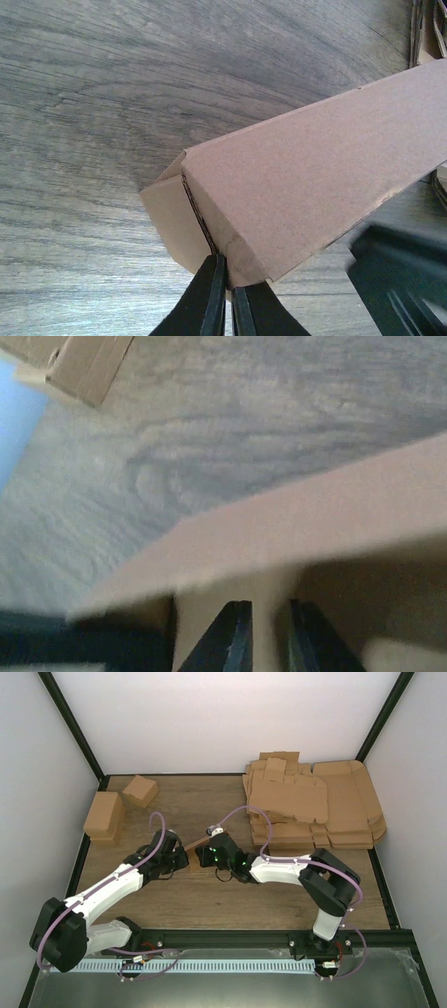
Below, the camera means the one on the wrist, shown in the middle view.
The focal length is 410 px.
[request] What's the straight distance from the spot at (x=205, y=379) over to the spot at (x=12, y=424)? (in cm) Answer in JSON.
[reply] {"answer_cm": 33.4}
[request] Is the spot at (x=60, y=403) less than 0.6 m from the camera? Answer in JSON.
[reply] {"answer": true}
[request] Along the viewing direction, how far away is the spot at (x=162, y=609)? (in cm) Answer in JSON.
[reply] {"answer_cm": 12.7}
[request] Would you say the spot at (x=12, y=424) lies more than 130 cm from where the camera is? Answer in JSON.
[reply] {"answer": false}
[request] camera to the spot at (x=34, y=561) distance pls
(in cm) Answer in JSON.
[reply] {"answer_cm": 38.3}
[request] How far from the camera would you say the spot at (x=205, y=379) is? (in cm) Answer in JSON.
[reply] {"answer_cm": 31.2}
